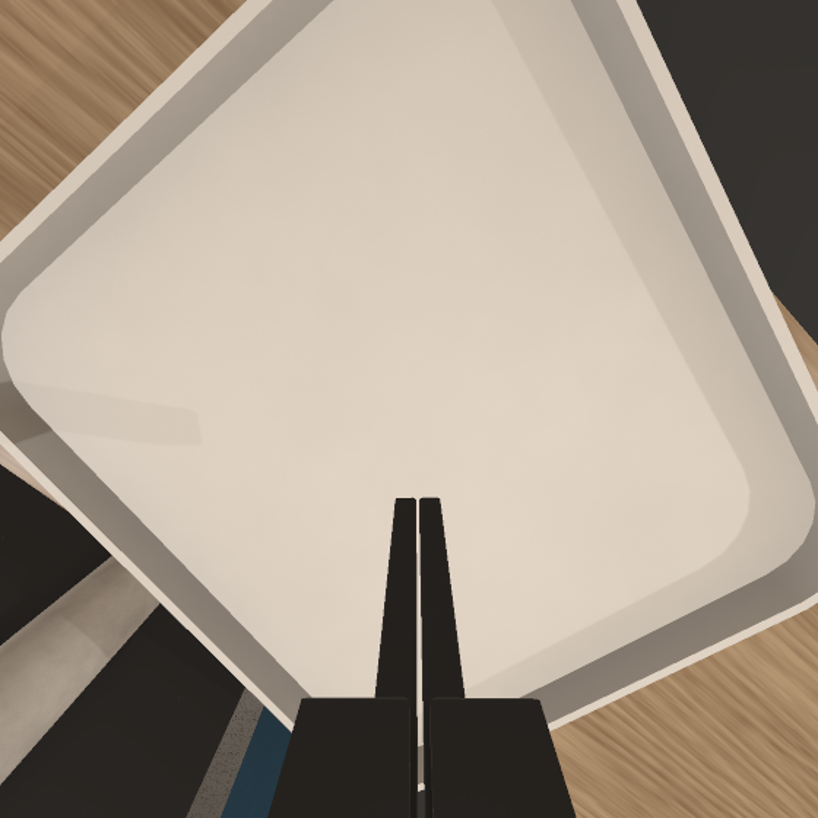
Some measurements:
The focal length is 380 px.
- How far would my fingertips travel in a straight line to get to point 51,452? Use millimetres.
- 170 mm
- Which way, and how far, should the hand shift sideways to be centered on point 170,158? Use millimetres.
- 98 mm left
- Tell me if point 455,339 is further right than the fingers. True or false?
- True
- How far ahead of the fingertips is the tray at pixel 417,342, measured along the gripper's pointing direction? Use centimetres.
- 4.7 cm
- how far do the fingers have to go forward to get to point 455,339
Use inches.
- 1.8 in
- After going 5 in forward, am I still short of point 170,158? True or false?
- False
